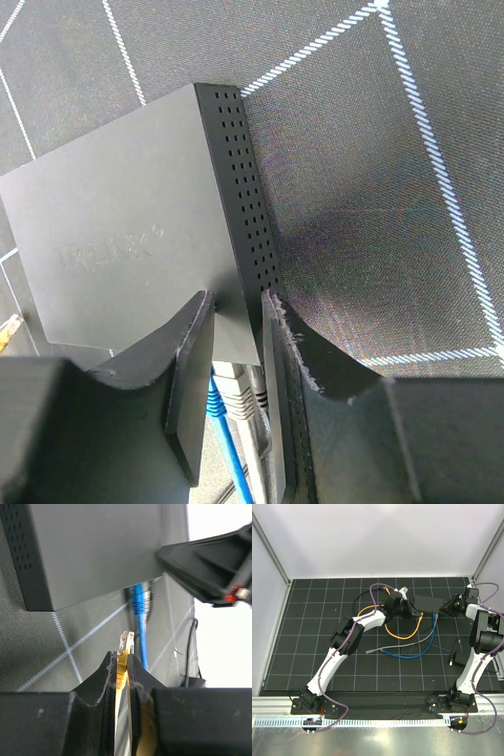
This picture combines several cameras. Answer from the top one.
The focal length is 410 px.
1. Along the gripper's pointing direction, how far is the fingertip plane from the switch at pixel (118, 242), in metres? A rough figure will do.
Approximately 0.03 m.
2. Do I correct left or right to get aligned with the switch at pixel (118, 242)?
Confirmed: left.
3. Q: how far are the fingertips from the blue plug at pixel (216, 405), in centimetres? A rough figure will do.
It's 6 cm.
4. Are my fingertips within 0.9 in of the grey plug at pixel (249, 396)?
No
